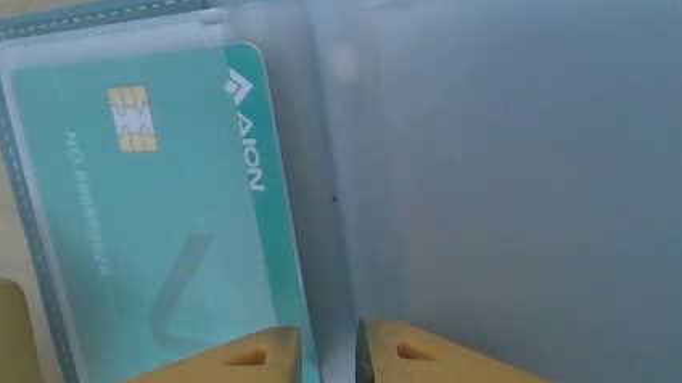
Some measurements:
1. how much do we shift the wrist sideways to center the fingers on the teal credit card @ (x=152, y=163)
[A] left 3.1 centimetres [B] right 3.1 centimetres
[A]
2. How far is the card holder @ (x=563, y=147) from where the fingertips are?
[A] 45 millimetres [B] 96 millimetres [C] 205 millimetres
[A]
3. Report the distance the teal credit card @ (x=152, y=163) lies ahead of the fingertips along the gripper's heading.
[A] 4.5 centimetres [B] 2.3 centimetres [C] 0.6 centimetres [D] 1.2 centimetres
[B]
